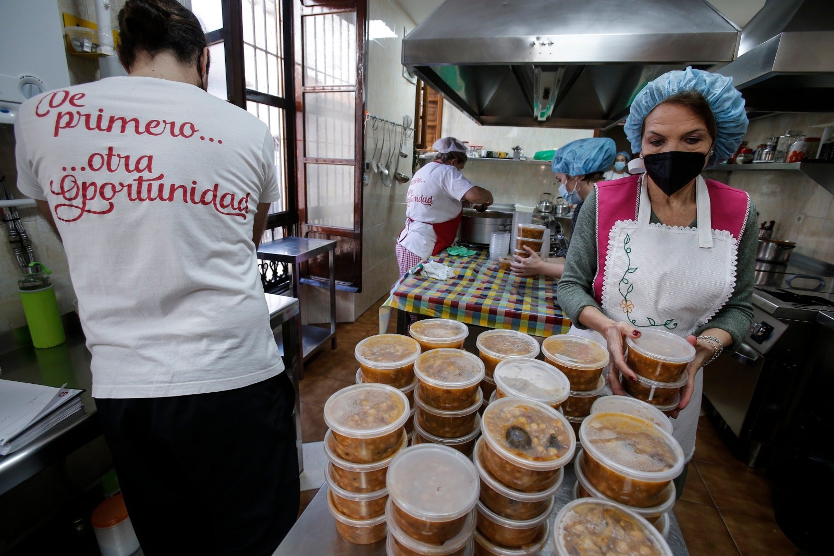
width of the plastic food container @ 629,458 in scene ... 14.4 cm.
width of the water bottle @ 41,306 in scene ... 8.4 cm.
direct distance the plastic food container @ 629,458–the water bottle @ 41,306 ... 130.5 cm.
